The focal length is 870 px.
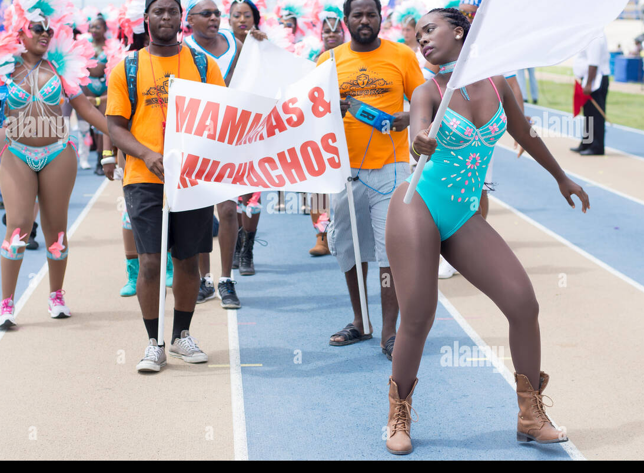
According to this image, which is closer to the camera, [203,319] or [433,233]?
[433,233]

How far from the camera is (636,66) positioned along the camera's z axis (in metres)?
34.8

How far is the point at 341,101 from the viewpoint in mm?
5848

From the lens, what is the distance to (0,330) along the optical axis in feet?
21.3

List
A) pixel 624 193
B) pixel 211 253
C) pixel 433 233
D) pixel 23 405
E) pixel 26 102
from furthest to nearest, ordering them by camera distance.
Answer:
pixel 624 193
pixel 211 253
pixel 26 102
pixel 23 405
pixel 433 233

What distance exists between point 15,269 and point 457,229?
3.71m

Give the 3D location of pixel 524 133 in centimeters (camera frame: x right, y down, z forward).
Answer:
(105, -53, 457)

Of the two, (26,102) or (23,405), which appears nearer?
(23,405)

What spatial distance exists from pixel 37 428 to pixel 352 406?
1743mm

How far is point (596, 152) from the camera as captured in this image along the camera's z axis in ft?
53.7

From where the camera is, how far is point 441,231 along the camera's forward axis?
4.31 meters

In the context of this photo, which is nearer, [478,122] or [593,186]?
[478,122]

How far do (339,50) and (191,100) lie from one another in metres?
1.20

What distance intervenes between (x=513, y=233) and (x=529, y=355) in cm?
590

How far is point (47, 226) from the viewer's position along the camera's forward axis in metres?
6.61

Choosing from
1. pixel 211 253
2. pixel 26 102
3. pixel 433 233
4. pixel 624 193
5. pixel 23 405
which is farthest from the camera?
pixel 624 193

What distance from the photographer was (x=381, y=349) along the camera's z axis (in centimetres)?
602

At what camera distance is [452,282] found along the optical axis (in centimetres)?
802

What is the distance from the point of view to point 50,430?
4644 mm

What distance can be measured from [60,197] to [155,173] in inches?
62.5

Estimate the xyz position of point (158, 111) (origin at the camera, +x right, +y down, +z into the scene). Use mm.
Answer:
(-1030, -789, 5486)

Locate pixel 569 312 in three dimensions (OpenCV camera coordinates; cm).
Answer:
(195, 60, 695)

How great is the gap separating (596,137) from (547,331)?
10.7m
